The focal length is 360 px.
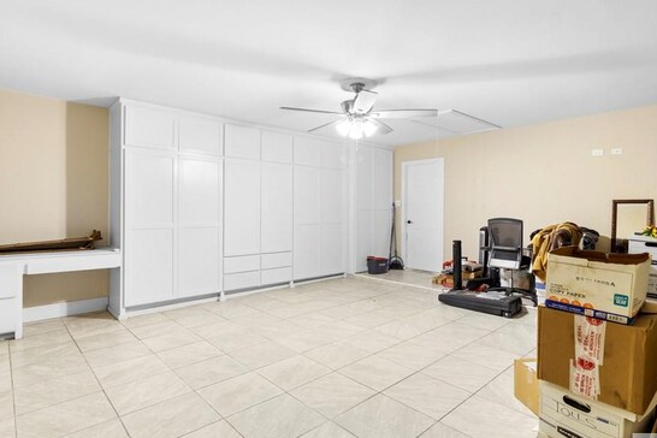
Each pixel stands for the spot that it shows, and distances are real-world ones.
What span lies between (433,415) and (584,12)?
2.75 metres

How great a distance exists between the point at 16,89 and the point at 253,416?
432 centimetres

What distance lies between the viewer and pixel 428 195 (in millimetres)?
6773

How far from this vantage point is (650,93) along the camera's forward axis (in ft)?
12.5

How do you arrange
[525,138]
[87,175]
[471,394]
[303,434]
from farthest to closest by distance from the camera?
[525,138], [87,175], [471,394], [303,434]

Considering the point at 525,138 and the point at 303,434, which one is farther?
the point at 525,138

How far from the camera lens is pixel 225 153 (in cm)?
501

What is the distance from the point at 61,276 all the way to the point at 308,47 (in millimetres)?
3911

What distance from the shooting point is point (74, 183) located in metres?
4.40

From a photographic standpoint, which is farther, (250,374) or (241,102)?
(241,102)

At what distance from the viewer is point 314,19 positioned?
241cm

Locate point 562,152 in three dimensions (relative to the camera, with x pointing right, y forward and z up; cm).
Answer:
(336, 500, 96)

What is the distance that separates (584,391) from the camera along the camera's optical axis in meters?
1.31

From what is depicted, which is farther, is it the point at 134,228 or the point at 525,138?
the point at 525,138

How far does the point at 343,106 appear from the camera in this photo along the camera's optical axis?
3.88 meters

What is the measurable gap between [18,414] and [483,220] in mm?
5982

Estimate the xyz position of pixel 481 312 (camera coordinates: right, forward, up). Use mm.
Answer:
(1878, 4288, -1137)

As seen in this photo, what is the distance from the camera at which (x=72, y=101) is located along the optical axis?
4.35 meters

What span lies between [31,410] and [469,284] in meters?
4.69

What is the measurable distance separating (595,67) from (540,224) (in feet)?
8.77

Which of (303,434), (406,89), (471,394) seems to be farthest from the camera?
(406,89)

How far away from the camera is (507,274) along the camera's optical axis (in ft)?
16.1

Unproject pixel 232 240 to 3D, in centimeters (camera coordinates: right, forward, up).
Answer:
(-136, 513, -30)
